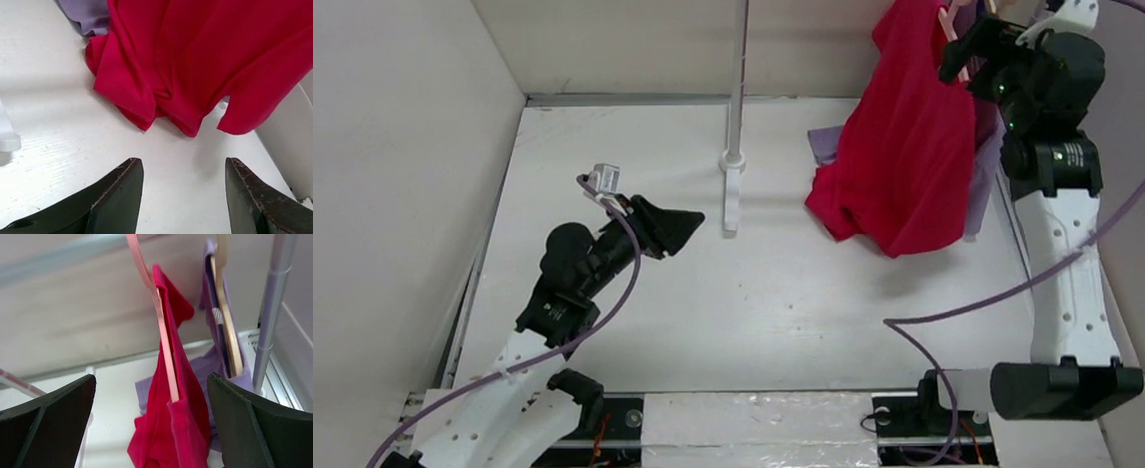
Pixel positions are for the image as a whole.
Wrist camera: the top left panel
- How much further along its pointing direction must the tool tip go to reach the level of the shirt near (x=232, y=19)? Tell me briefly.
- 15.4in from the fingertips.
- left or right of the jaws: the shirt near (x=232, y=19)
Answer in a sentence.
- Pretty sure it's right.
